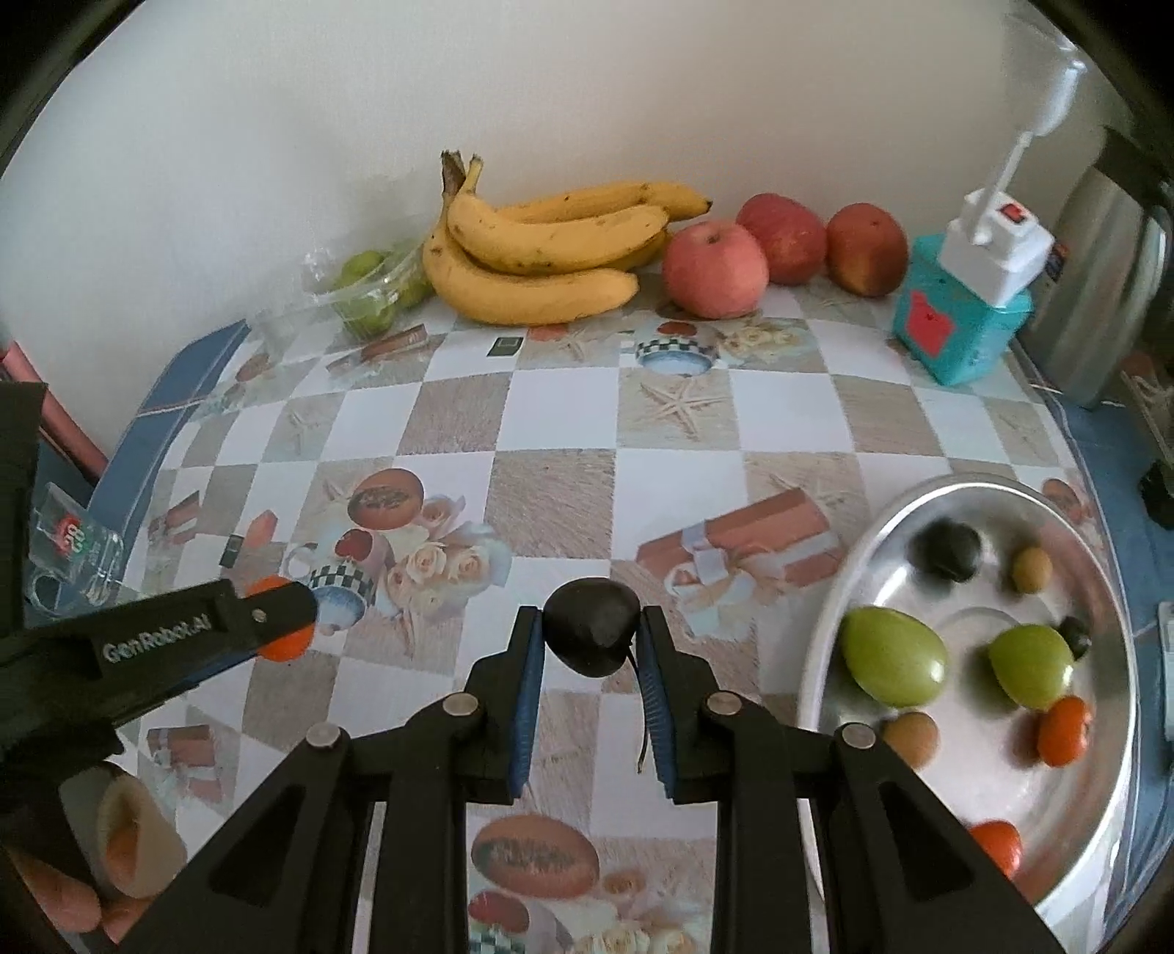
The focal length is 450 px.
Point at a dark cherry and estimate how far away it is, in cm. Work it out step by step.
Pixel: (593, 614)
Edges: (571, 668), (605, 578)
Size in pixels = √((605 - 571)² + (668 - 578)²) = 96 px
True size ≈ 2.6 cm
Distance from the camera = focal length × true size / size in pixels = 450 × 2.6 / 96 = 12.2 cm
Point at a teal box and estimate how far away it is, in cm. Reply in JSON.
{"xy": [943, 323], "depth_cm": 20.6}
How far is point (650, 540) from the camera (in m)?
0.21
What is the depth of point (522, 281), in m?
0.28
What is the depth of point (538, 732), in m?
0.17
